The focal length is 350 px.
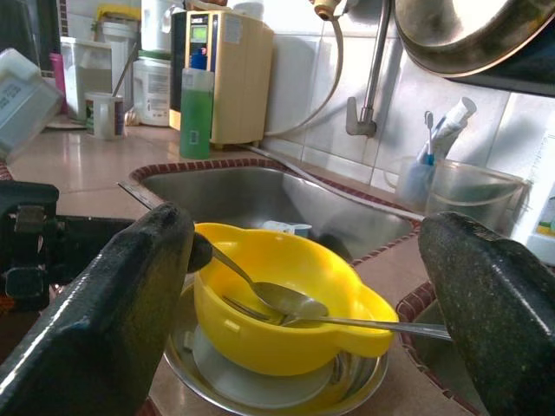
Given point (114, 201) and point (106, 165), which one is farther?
point (106, 165)

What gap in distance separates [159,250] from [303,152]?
0.756m

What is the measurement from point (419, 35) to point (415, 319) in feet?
1.409

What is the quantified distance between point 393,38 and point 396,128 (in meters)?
0.158

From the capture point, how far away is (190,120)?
0.677 meters

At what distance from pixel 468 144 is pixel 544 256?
0.207m

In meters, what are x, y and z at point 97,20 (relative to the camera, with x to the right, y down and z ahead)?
(-0.560, -0.564, 1.085)

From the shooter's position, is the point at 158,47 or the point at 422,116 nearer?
the point at 422,116

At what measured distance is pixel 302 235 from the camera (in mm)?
641

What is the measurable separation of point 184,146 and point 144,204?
273mm

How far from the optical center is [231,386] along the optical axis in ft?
0.637

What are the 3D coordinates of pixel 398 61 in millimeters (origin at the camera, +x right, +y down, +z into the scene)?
(217, -252, 626)

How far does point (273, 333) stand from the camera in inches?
6.85

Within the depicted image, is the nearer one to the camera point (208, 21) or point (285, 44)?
point (208, 21)

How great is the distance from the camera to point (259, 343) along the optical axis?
0.583 ft

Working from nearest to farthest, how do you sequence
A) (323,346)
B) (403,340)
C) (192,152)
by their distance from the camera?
(323,346) → (403,340) → (192,152)

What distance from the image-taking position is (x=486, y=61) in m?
0.481

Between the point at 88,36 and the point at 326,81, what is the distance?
858 millimetres

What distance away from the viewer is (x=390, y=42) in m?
0.628

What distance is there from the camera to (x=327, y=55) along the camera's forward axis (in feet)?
2.403

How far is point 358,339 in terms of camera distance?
0.184 metres

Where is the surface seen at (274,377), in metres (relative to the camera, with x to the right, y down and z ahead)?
(-0.002, 0.098, 0.194)

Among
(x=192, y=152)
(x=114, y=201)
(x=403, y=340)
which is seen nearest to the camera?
(x=403, y=340)
